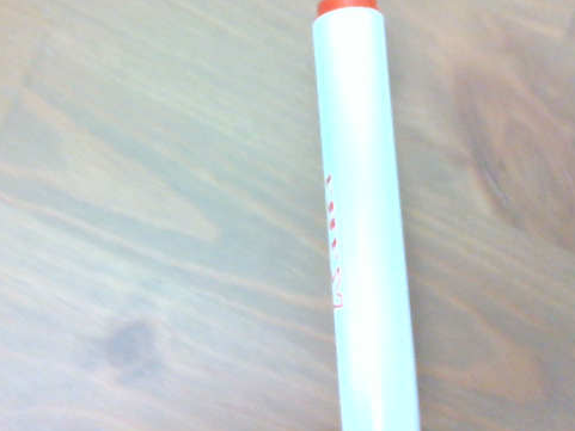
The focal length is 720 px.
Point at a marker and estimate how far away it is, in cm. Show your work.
Position in the image: (362, 221)
Endpoints: (327, 223), (401, 217)
Apparent size = sqrt((401 - 327)**2 + (223 - 217)**2) = 74 px
True size ~ 1.6 cm
Distance = focal length * true size / apparent size = 720 * 1.6 / 74 = 15.6 cm
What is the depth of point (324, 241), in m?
0.172
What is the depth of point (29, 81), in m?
0.181
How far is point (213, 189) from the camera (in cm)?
17.5
